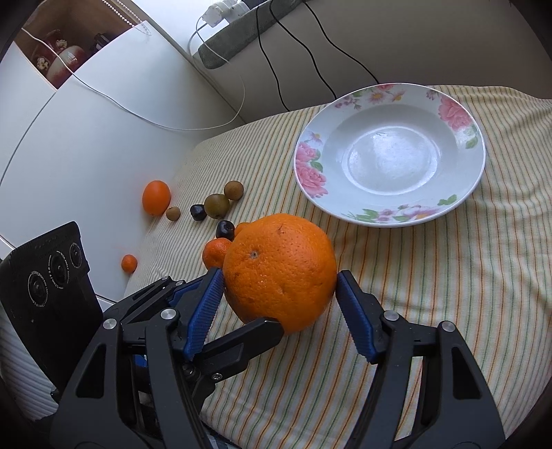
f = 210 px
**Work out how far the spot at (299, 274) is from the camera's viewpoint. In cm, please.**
~9.7 centimeters

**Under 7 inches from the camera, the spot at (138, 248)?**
nope

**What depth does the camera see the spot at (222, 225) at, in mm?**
~230 millimeters

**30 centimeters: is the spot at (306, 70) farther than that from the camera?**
yep

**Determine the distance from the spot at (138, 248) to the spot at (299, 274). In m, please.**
~0.443 meters

